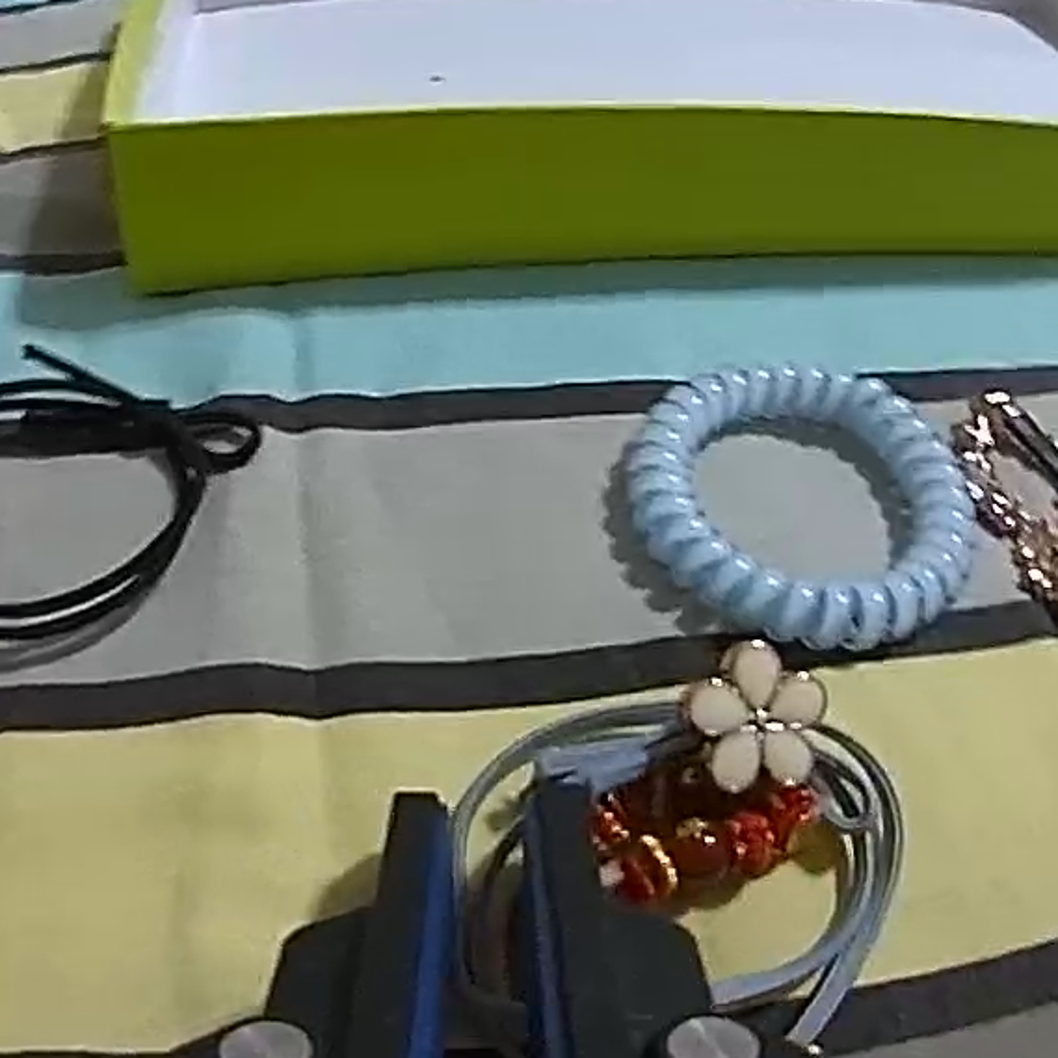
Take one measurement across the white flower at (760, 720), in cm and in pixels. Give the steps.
Real size ≈ 1.7 cm
Opposite edges: (729, 649), (789, 783)
Size in the image = √((789 - 729)² + (783 - 649)²) = 147 px
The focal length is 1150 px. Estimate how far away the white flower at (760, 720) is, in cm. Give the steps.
Depth = focal length · real size / size in the image = 1150 · 1.7 / 147 = 13.3 cm
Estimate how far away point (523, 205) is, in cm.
19.6
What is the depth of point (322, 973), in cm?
9.1
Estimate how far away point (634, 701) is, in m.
0.143
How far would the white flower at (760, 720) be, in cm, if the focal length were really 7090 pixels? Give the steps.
Depth = focal length · real size / size in the image = 7090 · 1.7 / 147 = 82.0 cm
